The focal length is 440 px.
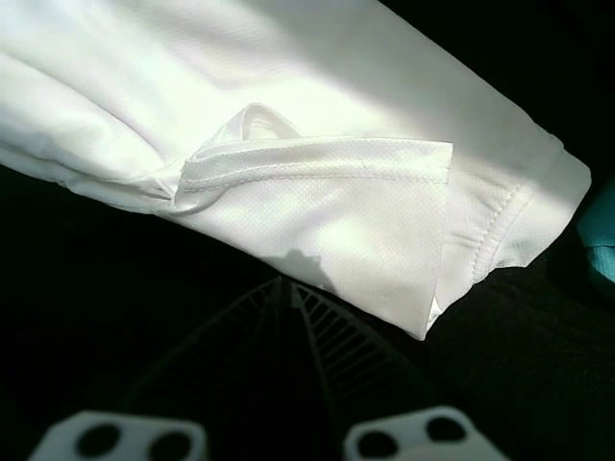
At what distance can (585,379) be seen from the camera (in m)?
0.257

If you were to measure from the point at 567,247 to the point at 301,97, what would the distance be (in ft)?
0.518

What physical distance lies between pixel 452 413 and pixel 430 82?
0.517ft

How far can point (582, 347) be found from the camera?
0.250m

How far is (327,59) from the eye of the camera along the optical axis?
0.636ft

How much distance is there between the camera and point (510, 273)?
234mm

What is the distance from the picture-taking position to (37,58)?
177mm

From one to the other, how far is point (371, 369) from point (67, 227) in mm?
191

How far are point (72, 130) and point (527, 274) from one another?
23.1 cm

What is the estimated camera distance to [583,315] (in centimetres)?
24.3

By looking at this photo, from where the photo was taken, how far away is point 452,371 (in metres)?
0.256

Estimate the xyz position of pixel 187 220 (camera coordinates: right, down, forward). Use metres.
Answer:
(-0.050, -0.002, 0.189)

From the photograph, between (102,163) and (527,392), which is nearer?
(102,163)

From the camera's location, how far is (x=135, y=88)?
0.187 metres

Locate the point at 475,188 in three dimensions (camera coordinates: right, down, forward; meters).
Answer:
(0.082, -0.017, 0.208)

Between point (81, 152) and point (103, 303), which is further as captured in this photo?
point (103, 303)

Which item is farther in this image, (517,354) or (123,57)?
(517,354)

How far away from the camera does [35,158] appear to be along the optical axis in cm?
18.7

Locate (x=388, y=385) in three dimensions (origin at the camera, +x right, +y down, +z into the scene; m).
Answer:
(0.018, 0.033, 0.090)

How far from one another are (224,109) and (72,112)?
0.062 meters

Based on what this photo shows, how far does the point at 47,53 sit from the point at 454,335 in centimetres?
24.2
